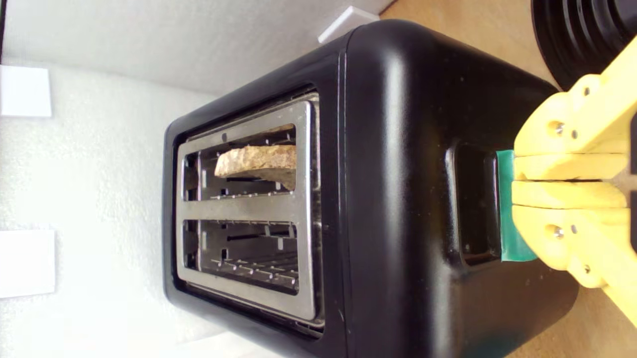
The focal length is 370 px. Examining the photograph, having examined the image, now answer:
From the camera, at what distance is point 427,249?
8.76 inches
